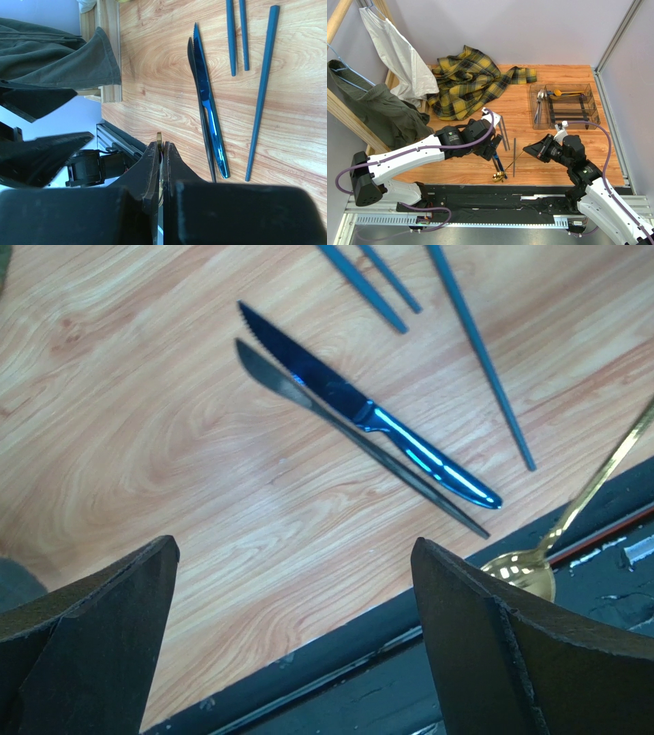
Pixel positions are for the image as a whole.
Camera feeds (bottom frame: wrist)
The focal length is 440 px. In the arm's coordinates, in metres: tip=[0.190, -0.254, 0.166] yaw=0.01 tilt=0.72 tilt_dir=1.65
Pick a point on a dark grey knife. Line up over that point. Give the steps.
Dark grey knife: pixel (276, 372)
Going straight down, the gripper lands at: (309, 486)
Error right in the picture ≈ -0.023 m
Error up in the picture ≈ 0.076 m
Picture right, in the arm's axes = (cos(yaw), sin(yaw)) = (cos(0.01), sin(0.01)) = (1.000, 0.010)
Picture up, in the arm's axes = (-sin(yaw), cos(yaw)) = (-0.010, 1.000)
Move = error right * picture right + error up * picture up = -0.023 * (1.000, 0.010) + 0.076 * (-0.010, 1.000) = (-0.024, 0.076) m
New position = tip + move = (0.190, -0.254) + (-0.024, 0.076) = (0.166, -0.178) m
Length of the move = sqrt((-0.024)^2 + 0.076^2) = 0.080 m
Lined up already (within 0.02 m)? 0.080 >= 0.02, so no
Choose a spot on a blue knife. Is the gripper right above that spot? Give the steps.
Blue knife: pixel (366, 414)
Going straight down, the gripper lands at: (309, 486)
Error right in the picture ≈ 0.036 m
Error up in the picture ≈ 0.050 m
Picture right, in the arm's axes = (cos(yaw), sin(yaw)) = (cos(0.01), sin(0.01)) = (1.000, 0.010)
Picture up, in the arm's axes = (-sin(yaw), cos(yaw)) = (-0.010, 1.000)
Move = error right * picture right + error up * picture up = 0.036 * (1.000, 0.010) + 0.050 * (-0.010, 1.000) = (0.035, 0.050) m
New position = tip + move = (0.190, -0.254) + (0.035, 0.050) = (0.225, -0.204) m
Length of the move = sqrt(0.035^2 + 0.050^2) = 0.061 m
Lined up (within 0.02 m)? 0.061 >= 0.02, so no
